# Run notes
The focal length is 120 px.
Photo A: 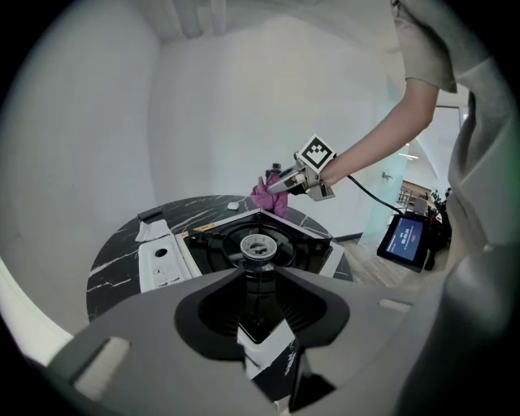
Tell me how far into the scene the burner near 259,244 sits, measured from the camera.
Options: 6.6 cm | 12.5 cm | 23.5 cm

23.5 cm

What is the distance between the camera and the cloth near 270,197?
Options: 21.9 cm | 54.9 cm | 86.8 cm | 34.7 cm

34.7 cm

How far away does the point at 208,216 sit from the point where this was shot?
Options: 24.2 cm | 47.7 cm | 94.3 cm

47.7 cm

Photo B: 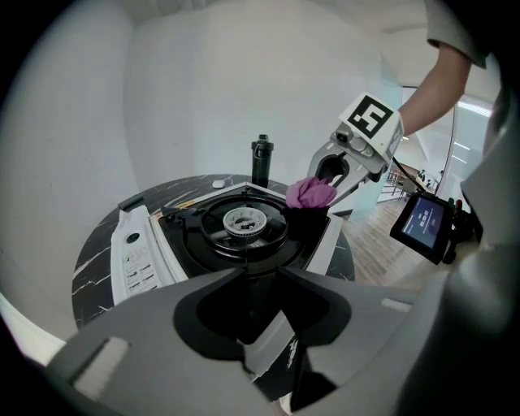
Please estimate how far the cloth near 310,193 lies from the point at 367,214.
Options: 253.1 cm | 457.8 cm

253.1 cm

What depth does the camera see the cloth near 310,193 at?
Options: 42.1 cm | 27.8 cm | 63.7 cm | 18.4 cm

18.4 cm

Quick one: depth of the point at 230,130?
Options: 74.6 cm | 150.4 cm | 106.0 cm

74.6 cm

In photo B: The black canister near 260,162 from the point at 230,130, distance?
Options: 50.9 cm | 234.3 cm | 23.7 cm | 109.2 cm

50.9 cm

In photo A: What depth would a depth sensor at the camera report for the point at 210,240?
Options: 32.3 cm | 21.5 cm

21.5 cm

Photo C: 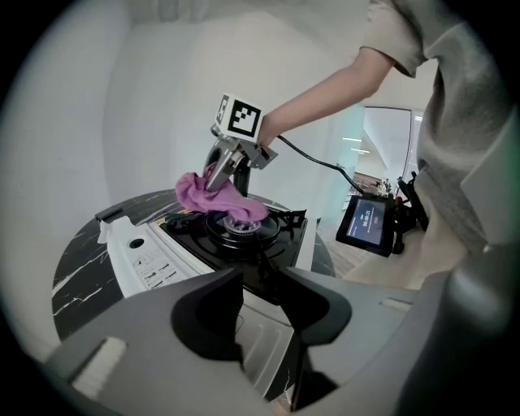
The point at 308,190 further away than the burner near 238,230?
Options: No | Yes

Yes

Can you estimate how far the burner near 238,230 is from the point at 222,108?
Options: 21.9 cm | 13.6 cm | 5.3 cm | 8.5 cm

21.9 cm

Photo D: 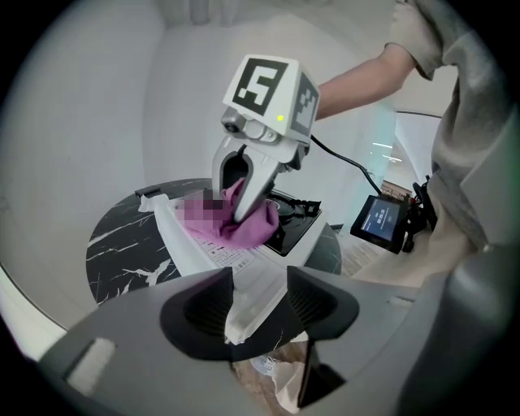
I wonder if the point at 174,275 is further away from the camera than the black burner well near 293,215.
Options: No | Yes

No

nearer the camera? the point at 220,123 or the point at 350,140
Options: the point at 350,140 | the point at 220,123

the point at 220,123

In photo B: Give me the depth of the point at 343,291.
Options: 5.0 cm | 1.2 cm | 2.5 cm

5.0 cm

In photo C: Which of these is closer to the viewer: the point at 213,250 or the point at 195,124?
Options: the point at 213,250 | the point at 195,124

the point at 213,250

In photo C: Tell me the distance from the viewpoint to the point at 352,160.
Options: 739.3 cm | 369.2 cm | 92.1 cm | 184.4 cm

184.4 cm

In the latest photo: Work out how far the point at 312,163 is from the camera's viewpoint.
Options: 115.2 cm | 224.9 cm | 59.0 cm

115.2 cm

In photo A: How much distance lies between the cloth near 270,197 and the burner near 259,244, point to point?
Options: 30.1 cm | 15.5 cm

15.5 cm

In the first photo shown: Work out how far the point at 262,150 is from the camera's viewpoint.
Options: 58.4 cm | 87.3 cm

87.3 cm

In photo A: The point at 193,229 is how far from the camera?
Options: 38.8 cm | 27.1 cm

38.8 cm

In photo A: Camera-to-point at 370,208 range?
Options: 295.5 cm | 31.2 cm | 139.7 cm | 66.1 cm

139.7 cm

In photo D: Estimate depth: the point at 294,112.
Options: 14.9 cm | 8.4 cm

8.4 cm

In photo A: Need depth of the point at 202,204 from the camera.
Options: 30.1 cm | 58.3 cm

58.3 cm

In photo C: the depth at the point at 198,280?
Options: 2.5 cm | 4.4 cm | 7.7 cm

7.7 cm

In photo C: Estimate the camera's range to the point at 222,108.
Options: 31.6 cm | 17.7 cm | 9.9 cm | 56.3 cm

17.7 cm

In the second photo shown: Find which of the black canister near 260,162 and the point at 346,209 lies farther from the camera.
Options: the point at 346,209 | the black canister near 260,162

the point at 346,209

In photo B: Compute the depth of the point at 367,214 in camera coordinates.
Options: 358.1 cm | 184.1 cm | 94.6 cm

184.1 cm

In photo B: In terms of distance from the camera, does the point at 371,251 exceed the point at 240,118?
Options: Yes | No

Yes

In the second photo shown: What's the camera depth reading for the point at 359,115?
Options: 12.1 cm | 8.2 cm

12.1 cm

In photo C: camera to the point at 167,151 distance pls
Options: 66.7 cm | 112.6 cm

66.7 cm

